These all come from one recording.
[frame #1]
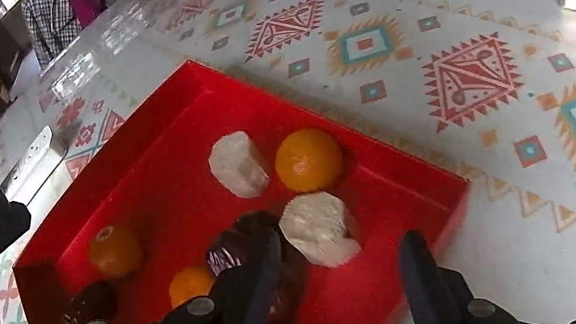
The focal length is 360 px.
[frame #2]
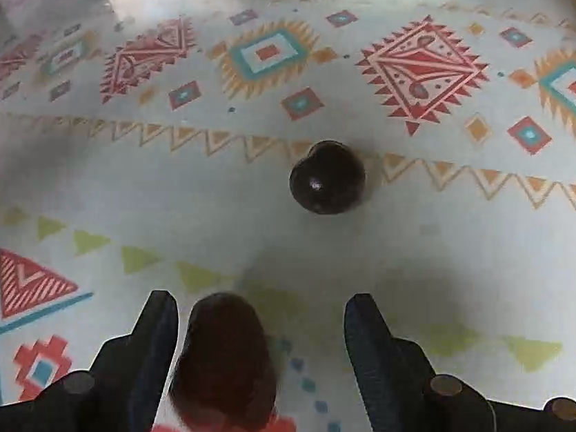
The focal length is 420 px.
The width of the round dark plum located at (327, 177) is 1 inch.
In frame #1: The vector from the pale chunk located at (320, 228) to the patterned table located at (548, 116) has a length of 6 inches.
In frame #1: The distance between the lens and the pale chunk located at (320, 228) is 6 inches.
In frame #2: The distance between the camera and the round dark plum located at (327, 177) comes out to 6 inches.
